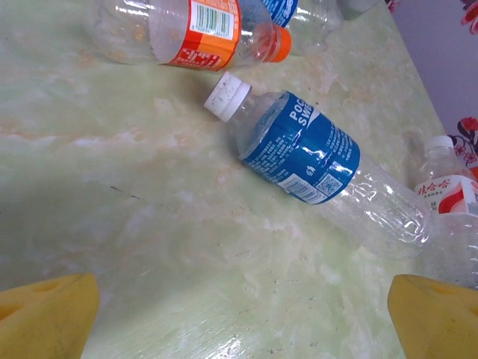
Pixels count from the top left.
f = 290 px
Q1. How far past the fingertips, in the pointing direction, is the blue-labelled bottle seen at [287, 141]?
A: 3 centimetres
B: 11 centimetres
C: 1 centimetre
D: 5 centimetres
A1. B: 11 centimetres

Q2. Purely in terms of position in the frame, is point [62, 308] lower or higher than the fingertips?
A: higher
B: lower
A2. B: lower

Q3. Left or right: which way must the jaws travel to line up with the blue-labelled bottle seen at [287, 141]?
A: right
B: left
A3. A: right

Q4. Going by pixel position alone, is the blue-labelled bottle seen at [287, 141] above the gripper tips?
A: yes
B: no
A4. A: yes

